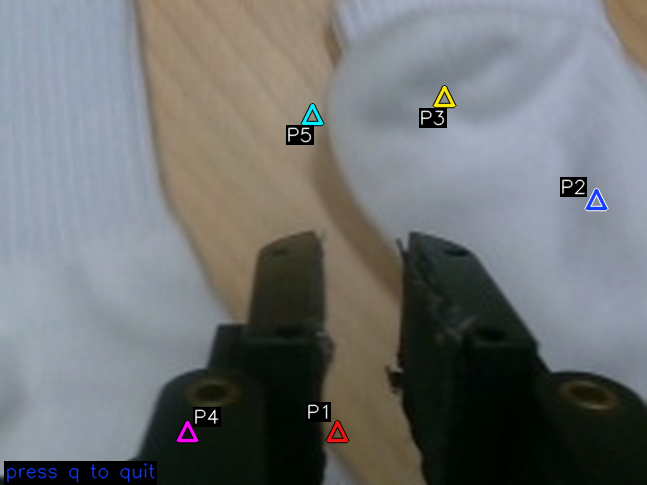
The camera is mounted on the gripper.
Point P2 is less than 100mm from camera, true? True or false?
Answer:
False
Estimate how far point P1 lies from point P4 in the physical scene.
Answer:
84mm
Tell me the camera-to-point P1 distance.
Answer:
142mm
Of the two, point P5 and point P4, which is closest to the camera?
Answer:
Point P4
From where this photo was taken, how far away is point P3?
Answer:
156mm
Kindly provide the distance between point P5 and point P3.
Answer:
32mm
